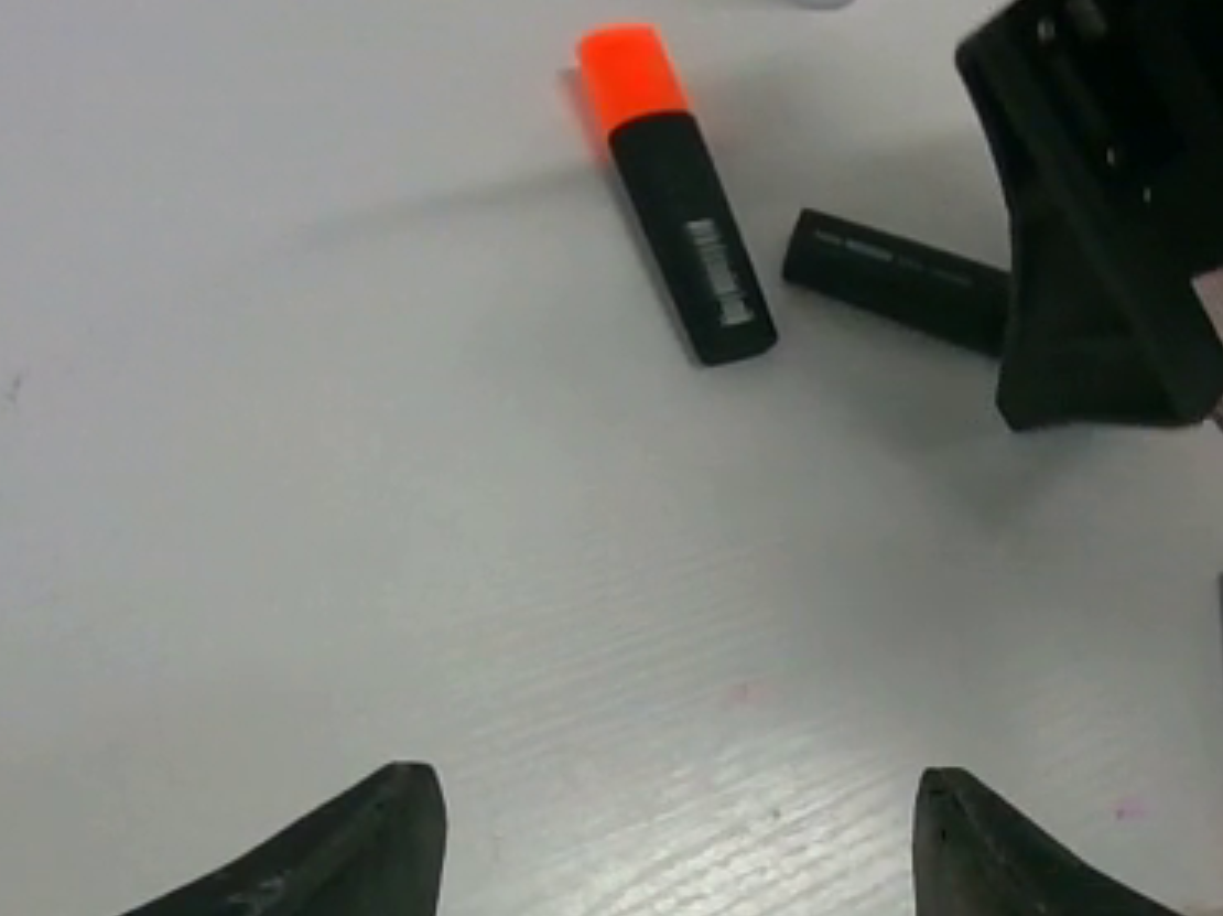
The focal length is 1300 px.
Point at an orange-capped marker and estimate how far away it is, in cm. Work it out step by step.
Position in the image: (636, 100)
Endpoints: (636, 209), (715, 177)
Span in the image = sqrt((715 - 636)^2 + (209 - 177)^2) = 85 px
Actual span ≈ 2.4 cm
Distance from the camera = focal length * actual span / span in the image = 1300 * 2.4 / 85 = 36.7 cm
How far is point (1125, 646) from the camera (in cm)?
36.1
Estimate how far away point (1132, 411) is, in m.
0.320
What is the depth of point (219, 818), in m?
0.289
